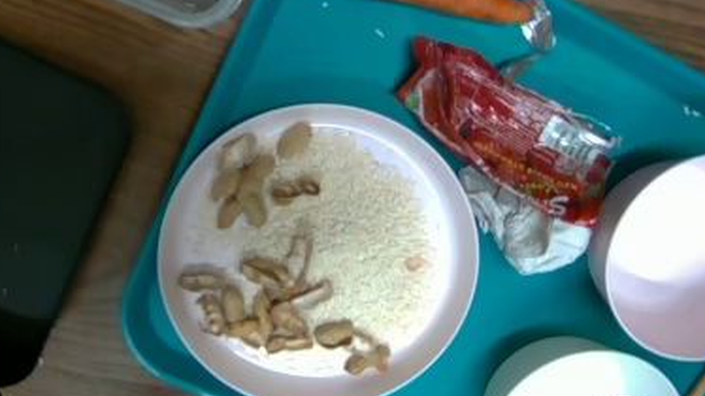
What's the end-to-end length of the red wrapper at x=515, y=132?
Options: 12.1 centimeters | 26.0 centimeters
12.1 centimeters
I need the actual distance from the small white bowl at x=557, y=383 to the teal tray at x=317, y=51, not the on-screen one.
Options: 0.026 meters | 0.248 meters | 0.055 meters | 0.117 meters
0.248 meters
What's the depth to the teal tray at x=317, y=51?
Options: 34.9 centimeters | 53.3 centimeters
34.9 centimeters
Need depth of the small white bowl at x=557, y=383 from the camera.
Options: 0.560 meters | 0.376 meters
0.376 meters
